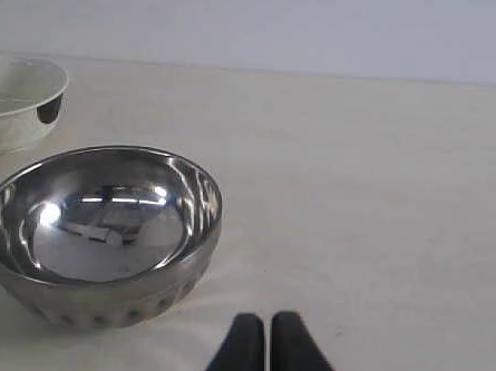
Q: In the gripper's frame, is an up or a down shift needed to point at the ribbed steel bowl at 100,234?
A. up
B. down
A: B
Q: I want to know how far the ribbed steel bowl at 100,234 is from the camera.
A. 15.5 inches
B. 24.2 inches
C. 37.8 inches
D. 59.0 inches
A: A
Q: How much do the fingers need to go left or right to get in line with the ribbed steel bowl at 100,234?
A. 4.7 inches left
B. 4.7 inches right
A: A
